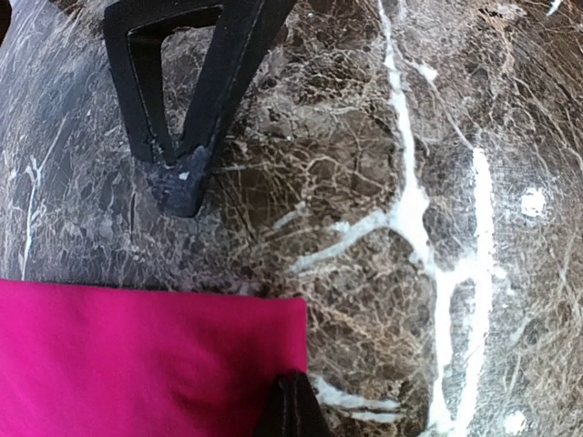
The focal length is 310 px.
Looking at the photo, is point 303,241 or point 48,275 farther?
point 48,275

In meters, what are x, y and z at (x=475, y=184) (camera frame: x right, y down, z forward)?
(0.066, -0.012, 0.093)

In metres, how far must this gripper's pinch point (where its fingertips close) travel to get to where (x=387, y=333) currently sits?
0.04

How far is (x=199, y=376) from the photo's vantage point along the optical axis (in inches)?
3.53

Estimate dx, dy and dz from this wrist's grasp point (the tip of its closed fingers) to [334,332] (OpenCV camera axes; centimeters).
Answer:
(1.5, -1.6, 0.6)

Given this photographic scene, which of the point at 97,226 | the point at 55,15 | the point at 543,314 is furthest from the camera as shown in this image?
the point at 55,15

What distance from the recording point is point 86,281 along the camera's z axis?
0.13 metres

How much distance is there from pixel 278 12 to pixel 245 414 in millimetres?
117

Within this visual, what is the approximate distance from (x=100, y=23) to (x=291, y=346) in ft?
0.82

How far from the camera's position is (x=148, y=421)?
0.298ft

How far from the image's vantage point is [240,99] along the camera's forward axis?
77 millimetres

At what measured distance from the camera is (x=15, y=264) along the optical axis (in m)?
0.16

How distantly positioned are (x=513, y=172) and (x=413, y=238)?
0.05 meters

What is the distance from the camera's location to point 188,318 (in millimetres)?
94

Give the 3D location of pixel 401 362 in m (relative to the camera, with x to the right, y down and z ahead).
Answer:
(0.039, 0.047, 0.091)

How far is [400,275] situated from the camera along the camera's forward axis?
3.78 inches

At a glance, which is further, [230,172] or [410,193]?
[230,172]

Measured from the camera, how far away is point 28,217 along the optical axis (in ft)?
0.53

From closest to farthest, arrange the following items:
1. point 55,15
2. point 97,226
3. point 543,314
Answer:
point 543,314 → point 97,226 → point 55,15

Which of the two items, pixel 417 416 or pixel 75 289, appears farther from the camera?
pixel 75 289

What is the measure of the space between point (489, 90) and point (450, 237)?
0.06 meters

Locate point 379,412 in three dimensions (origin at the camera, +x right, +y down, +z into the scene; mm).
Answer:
(33, 66, 89)

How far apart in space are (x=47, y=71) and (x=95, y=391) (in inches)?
9.73

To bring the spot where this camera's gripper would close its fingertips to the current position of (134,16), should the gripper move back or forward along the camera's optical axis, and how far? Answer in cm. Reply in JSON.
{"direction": "back", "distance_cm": 1.8}

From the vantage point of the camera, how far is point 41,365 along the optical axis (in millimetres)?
110

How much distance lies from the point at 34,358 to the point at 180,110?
145 millimetres

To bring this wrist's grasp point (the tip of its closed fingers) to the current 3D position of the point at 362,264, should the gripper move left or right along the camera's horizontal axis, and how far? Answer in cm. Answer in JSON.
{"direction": "right", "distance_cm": 2.3}
